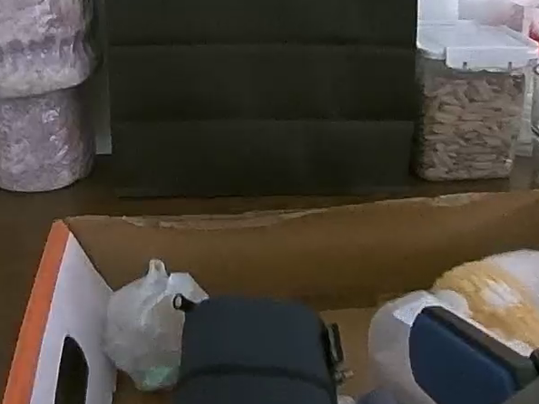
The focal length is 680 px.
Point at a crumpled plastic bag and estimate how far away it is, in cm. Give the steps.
Position in the image: (151, 318)
Edge pixels: (128, 376), (168, 271)
Size in the image = sqrt((168 - 128)**2 + (376 - 271)**2) = 112 px
True size ~ 5.8 cm
Depth = focal length * true size / size in the image = 680 * 5.8 / 112 = 35.2 cm
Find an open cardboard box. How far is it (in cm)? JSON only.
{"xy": [318, 237], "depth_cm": 39.8}
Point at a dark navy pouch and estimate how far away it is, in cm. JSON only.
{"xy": [254, 392], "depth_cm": 26.4}
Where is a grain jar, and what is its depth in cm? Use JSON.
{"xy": [468, 105], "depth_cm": 54.9}
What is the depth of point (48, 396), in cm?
27.0
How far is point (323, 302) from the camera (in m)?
0.41
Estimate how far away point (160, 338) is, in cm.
32.5
